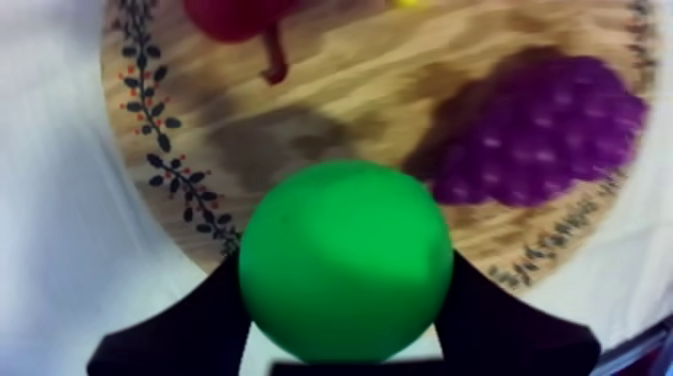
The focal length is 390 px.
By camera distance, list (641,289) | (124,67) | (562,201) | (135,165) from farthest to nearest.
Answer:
(641,289) > (562,201) > (135,165) > (124,67)

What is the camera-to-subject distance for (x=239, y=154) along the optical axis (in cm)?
19.6

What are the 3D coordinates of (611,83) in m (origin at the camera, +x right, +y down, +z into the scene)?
(0.131, -0.051, 0.145)

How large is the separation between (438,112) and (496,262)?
0.105 m

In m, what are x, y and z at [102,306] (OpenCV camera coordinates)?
(-0.161, 0.080, 0.223)

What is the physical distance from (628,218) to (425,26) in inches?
9.01

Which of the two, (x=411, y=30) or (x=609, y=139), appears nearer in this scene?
(x=609, y=139)

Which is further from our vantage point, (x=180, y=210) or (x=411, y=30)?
(x=180, y=210)

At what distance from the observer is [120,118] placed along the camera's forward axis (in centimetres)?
17.5

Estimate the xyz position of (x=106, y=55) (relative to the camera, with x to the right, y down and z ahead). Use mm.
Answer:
(-114, -68, 160)

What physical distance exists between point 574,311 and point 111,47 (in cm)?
37.9

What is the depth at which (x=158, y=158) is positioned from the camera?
0.188 meters

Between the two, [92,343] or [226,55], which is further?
[92,343]

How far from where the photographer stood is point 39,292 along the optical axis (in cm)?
21.3

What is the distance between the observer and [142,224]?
0.207m

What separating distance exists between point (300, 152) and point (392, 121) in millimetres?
50

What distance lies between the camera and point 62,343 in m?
0.231

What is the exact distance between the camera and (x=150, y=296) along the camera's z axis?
22.4 centimetres

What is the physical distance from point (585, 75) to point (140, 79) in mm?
215

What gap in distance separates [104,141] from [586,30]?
28.6cm

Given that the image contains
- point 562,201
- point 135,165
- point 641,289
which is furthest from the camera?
point 641,289

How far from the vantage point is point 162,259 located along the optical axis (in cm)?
21.7

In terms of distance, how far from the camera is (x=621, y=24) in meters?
0.176
